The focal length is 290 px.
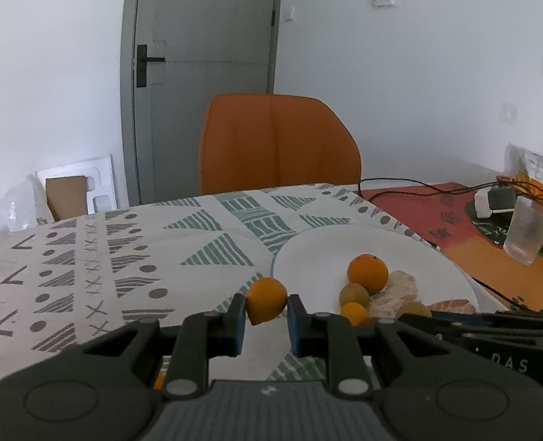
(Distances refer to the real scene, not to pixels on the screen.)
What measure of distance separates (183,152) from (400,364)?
166.5 centimetres

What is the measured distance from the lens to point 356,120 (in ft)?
3.750

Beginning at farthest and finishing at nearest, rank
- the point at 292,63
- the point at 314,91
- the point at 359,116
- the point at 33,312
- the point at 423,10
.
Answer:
1. the point at 292,63
2. the point at 314,91
3. the point at 359,116
4. the point at 423,10
5. the point at 33,312

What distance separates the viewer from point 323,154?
82.0cm

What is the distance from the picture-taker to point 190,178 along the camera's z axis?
5.472 ft

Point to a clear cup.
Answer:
(528, 229)

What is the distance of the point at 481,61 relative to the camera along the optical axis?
23.58 inches

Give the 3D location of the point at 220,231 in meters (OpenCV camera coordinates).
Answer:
(-0.065, 0.014, 0.372)

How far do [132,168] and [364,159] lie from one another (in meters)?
1.194

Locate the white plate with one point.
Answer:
[429,261]

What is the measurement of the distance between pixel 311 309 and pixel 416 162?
868 mm

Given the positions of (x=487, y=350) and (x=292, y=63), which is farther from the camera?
(x=292, y=63)

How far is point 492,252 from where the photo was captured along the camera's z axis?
39.4 centimetres

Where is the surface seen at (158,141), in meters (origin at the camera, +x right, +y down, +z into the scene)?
(-0.617, -0.441, 1.487)

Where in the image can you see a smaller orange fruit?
[354,312]

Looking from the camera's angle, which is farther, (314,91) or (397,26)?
(314,91)

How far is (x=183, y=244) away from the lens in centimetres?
33.9

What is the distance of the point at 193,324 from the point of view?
0.091 metres

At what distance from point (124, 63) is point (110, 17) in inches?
11.17

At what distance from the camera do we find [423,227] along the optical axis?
0.452 metres

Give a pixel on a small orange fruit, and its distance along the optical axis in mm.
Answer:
[266,301], 144 mm

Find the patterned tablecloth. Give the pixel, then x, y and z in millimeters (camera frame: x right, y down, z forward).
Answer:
(86, 268), at (-207, 52, 278)
